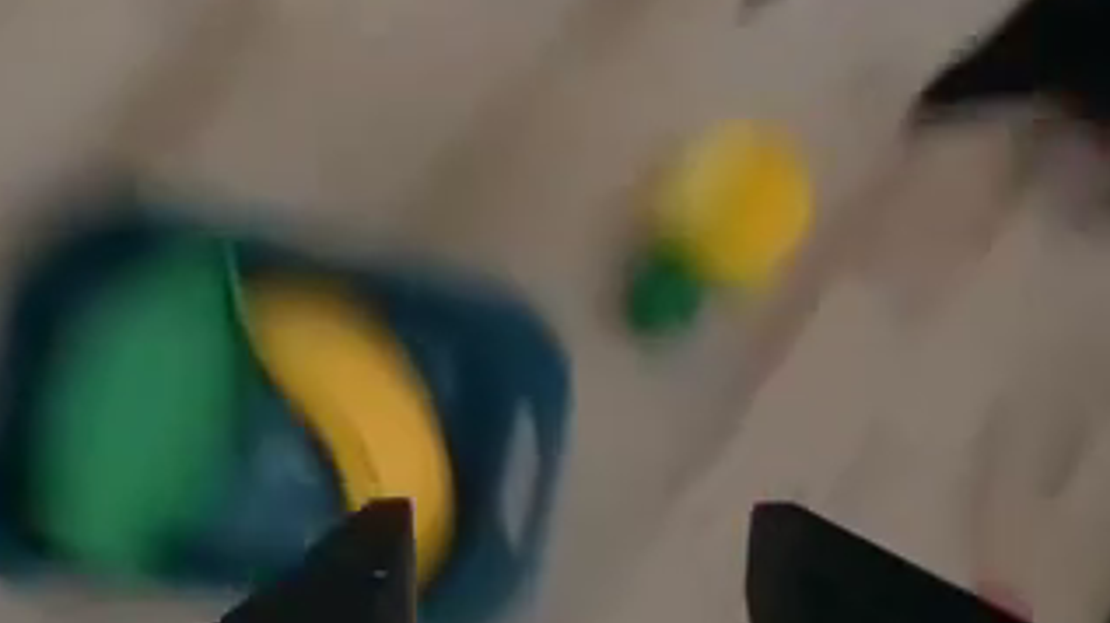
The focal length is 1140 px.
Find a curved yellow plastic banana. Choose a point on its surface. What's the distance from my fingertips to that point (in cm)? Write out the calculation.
Where the fingertips would meet: pixel (586, 567), depth ≈ 11.0 cm
Curved yellow plastic banana: pixel (337, 362), depth ≈ 32.3 cm
Forward = object depth − fingertip depth = 32.3 − 11.0 = 21.3 cm
Right of the fingertips ≈ -5.1 cm
Down from the fingertips ≈ -2.1 cm
Straight-line distance = √(forward² + right² + down²) = √(21.3² + (-5.1)² + (-2.1)²) = 22.0 cm
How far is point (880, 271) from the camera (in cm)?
43.1
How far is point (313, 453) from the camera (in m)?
0.33
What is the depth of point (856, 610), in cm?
8.2
